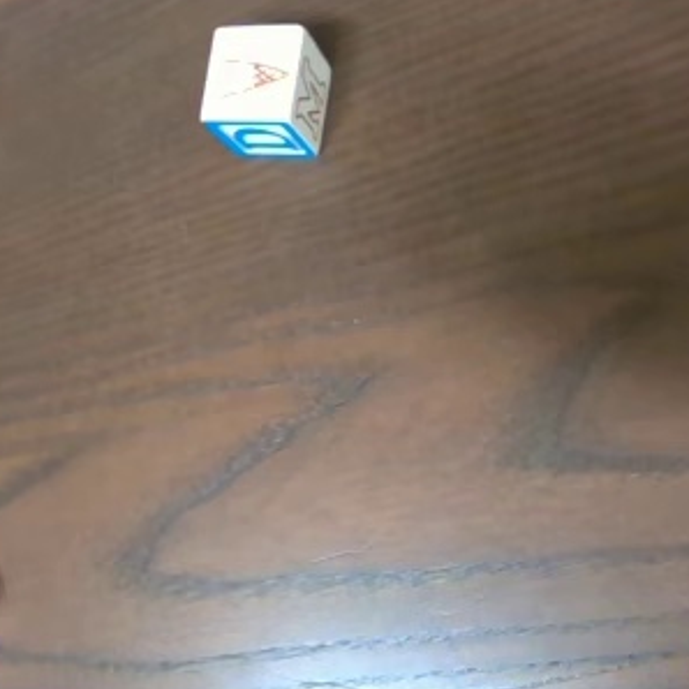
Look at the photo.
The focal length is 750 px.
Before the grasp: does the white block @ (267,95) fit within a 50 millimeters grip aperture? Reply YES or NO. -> YES.
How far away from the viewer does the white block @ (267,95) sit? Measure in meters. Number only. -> 0.223
